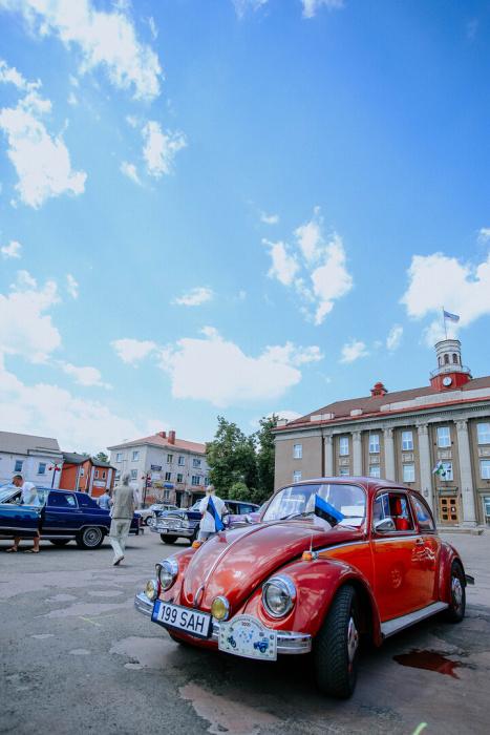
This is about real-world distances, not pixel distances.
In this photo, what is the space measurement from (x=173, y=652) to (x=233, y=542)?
109 cm

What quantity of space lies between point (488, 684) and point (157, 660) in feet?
8.24

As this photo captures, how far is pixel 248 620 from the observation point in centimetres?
277

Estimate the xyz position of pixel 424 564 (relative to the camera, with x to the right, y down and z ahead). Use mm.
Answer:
(1868, 2048, 4602)

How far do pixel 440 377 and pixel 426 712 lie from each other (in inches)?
1604

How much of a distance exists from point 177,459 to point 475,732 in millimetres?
60942

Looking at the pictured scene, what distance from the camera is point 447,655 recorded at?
3.98 meters

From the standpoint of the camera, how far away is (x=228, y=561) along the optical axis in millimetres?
3287

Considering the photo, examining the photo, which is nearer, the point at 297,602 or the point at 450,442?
the point at 297,602

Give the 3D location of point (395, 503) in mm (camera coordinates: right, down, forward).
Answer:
(1588, 1438, 4676)

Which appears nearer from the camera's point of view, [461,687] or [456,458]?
[461,687]

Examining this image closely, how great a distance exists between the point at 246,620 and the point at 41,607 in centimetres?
337

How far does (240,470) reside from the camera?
164 ft

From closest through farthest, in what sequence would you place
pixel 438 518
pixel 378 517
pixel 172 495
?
pixel 378 517 < pixel 438 518 < pixel 172 495

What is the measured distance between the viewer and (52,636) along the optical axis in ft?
12.8

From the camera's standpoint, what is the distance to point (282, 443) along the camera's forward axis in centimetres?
4744

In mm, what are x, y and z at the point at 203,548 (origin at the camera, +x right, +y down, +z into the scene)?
(-352, 1517, 3705)

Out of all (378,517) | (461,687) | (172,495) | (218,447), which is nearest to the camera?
(461,687)

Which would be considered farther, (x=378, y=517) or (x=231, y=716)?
(x=378, y=517)

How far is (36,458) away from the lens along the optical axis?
2122 inches

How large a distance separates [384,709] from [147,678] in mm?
1593

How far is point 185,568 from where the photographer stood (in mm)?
3592

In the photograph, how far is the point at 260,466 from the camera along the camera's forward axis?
5194 centimetres
